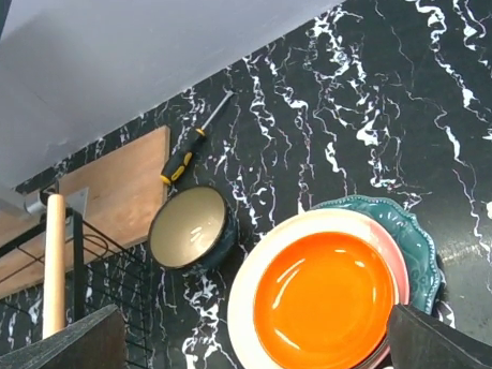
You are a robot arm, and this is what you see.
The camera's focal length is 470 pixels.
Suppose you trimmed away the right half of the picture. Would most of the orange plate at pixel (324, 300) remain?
No.
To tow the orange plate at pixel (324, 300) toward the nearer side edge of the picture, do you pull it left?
No.
